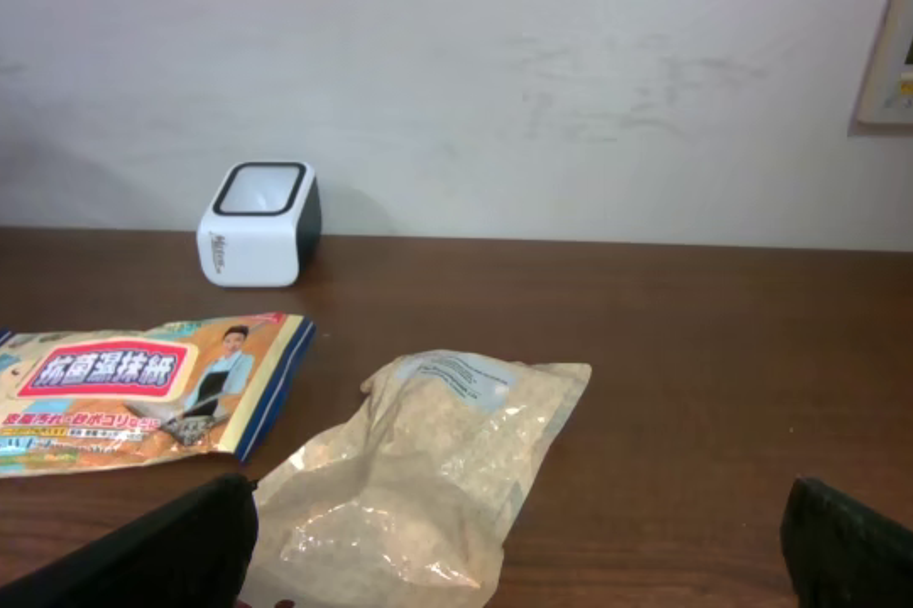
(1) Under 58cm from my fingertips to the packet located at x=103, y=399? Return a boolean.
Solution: true
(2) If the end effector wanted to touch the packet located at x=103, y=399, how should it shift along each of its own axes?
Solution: 25.0cm left, 11.8cm down and 19.9cm forward
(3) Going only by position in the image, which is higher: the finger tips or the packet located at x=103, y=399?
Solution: the packet located at x=103, y=399
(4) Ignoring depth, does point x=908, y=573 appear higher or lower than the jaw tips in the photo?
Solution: lower
